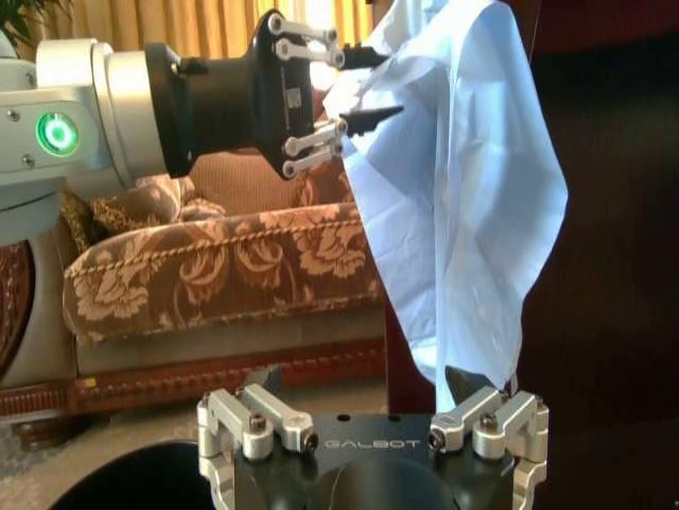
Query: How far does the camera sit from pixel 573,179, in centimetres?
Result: around 70.7 cm
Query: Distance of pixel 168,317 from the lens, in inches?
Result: around 36.8 in
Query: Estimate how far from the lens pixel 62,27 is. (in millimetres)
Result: around 2258 mm
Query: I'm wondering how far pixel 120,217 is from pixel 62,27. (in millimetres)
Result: around 1997 mm
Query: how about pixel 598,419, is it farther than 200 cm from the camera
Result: no
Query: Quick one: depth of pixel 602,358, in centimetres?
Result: around 74.4 cm
